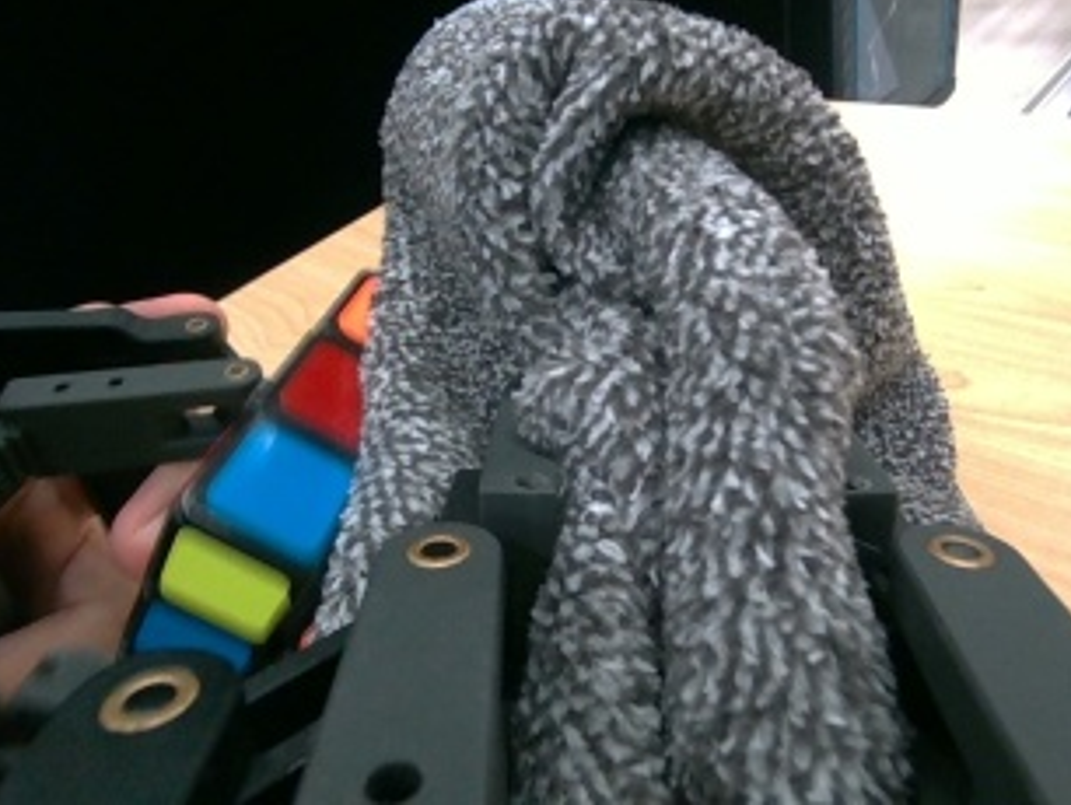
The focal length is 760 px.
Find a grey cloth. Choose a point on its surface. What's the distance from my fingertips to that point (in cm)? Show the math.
Where the fingertips would meet: pixel (653, 443), depth ~ 11.2 cm
Grey cloth: pixel (677, 365), depth ~ 7.8 cm
Forward = object depth - fingertip depth = 7.8 - 11.2 = -3.4 cm
Right of the fingertips ~ 0.0 cm
Down from the fingertips ~ -1.0 cm
Straight-line distance = sqrt(forward**2 + right**2 + down**2) = sqrt((-3.4)**2 + 0.0**2 + (-1.0)**2) = 3.5 cm
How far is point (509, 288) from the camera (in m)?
0.090
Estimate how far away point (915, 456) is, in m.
0.115
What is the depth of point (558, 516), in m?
0.077
